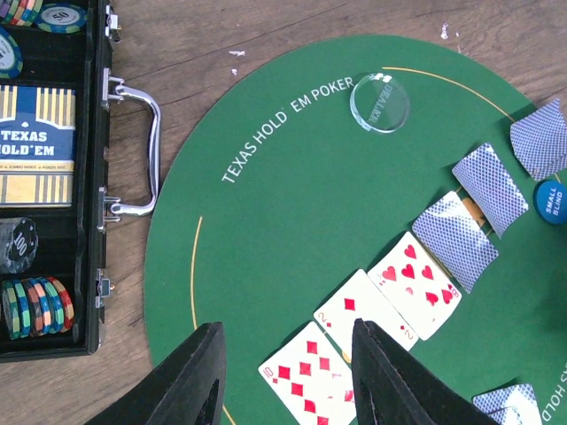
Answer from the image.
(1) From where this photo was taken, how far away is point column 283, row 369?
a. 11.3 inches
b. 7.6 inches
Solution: a
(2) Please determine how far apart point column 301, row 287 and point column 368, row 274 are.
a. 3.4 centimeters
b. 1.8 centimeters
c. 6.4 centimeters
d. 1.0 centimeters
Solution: c
